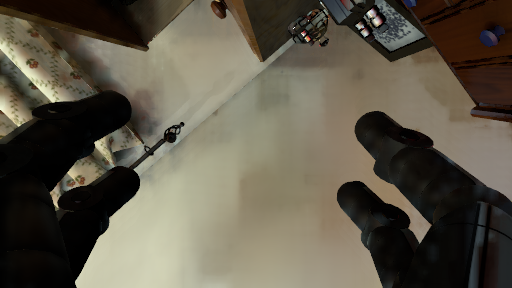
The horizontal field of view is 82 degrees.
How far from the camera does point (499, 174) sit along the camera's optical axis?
48.5 cm

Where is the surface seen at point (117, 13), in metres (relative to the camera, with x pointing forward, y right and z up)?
(0.849, -0.396, 0.373)

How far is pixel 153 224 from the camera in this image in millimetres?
897

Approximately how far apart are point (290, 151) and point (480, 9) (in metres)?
0.523

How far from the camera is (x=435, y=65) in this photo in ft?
2.114

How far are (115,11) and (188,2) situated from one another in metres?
0.209

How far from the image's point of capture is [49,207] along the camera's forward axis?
6.5 cm

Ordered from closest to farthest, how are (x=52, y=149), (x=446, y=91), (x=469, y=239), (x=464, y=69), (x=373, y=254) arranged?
1. (x=469, y=239)
2. (x=52, y=149)
3. (x=373, y=254)
4. (x=464, y=69)
5. (x=446, y=91)

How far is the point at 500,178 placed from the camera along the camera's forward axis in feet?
1.581

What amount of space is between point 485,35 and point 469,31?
0.039 meters

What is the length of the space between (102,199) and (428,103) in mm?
653

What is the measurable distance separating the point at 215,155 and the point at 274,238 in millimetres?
341

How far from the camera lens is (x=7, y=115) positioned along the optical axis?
91.9cm

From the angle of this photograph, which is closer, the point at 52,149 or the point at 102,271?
the point at 52,149

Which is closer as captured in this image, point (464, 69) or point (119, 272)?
point (464, 69)

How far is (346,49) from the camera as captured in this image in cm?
81.5

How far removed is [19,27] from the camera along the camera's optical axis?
906 millimetres

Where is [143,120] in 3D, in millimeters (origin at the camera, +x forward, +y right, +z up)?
(1030, -390, 81)

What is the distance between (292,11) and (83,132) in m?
0.454

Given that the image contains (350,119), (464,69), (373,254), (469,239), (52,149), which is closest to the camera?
(469,239)

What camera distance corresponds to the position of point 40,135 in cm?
8.3

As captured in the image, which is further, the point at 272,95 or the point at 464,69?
the point at 272,95

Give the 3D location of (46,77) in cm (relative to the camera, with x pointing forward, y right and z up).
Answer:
(89.9, -63.3, 20.1)
